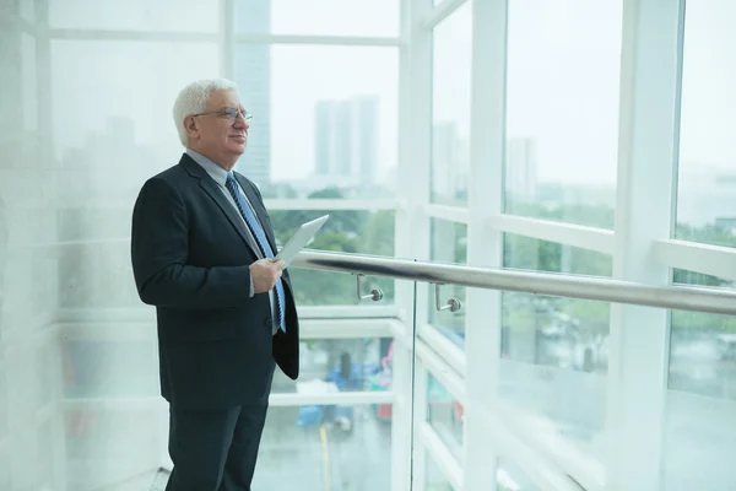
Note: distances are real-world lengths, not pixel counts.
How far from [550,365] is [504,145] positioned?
1578mm

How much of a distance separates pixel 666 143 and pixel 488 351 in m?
2.34

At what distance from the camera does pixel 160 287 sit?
6.78 ft

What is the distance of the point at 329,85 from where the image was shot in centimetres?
707

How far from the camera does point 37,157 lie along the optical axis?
7.98 ft

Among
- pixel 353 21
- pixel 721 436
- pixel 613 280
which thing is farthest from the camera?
pixel 353 21

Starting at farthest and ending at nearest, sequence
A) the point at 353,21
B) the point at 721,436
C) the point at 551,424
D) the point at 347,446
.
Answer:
1. the point at 353,21
2. the point at 347,446
3. the point at 551,424
4. the point at 721,436

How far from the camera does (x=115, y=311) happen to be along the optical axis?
313cm

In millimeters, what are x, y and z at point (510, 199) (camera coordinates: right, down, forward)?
(903, -291, 4895)

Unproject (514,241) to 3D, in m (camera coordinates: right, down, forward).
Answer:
(0.90, -0.03, 4.78)

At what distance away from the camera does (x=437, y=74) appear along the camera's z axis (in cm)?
662

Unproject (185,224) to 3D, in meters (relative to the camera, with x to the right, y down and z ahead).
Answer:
(-0.50, -0.06, 2.12)

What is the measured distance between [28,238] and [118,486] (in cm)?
131

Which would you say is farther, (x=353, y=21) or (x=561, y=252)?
(x=353, y=21)

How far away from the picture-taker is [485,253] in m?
4.99

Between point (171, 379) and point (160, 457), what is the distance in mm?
1556

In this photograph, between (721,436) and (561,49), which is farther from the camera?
(561,49)

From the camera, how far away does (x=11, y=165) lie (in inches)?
89.7

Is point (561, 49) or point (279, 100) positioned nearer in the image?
point (561, 49)

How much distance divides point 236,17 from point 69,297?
4.72 metres

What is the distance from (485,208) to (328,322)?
2367 millimetres

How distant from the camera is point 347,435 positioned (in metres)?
5.95

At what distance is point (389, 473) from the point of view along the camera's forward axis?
10.5 ft
